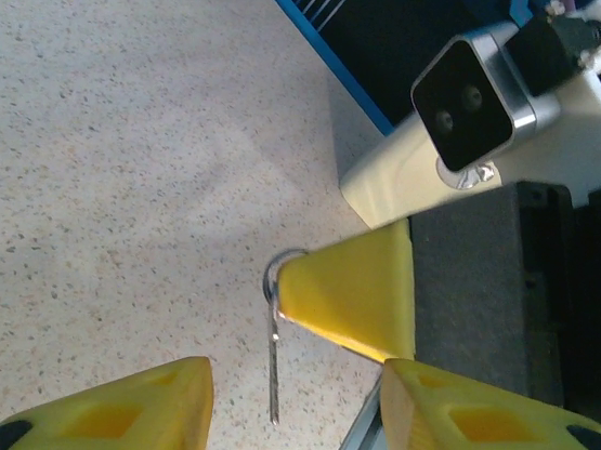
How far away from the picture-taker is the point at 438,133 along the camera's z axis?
16.6 cm

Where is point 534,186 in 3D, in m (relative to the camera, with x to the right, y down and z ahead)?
(0.064, -0.011, 0.117)

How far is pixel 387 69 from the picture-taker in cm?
62.9

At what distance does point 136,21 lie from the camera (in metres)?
0.388

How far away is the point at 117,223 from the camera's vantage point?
0.274 meters

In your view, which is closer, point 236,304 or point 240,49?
point 236,304

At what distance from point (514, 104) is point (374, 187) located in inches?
11.52

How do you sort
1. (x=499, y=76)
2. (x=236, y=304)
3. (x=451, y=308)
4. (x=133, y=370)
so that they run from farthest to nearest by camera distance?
(x=236, y=304), (x=133, y=370), (x=499, y=76), (x=451, y=308)

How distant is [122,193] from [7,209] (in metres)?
0.071

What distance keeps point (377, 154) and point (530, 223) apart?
1.037ft

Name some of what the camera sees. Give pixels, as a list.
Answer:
- key (273,364)

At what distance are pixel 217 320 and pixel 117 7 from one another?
0.304 metres

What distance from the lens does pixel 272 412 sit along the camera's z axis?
0.275m

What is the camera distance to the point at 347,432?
1.001 ft

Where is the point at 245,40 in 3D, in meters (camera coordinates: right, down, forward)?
(-0.065, -0.216, 0.491)

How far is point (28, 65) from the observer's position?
0.956 ft

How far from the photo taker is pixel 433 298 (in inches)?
4.02

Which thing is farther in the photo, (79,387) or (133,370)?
(133,370)
